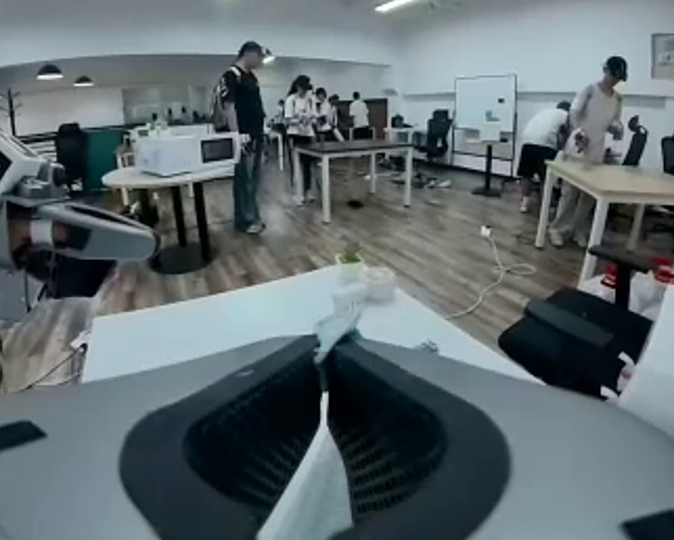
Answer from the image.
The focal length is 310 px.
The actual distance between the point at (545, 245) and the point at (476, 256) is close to 74.6 cm.
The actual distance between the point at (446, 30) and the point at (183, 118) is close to 503.2 cm.
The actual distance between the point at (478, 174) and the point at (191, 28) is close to 531.5 cm.
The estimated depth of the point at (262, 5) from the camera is 385.9 cm.
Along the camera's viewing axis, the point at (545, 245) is 259.6 cm out.
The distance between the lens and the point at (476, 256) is 250.3 cm.
